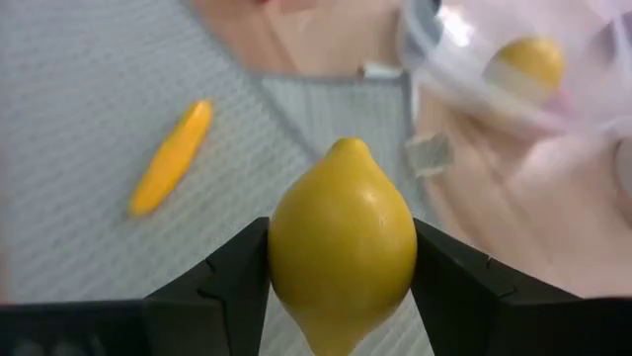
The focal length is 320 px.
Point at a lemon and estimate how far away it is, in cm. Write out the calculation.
Position in the image: (341, 233)
Opposite edges: (294, 183), (387, 316)
Size in pixels = sqrt((387 - 294)^2 + (316 - 183)^2) = 162 px
Actual size ≈ 4.3 cm
Depth = focal length * actual size / size in pixels = 320 * 4.3 / 162 = 8.5 cm
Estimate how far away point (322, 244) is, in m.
0.078
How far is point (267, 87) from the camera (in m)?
0.194
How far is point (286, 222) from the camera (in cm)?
8.4
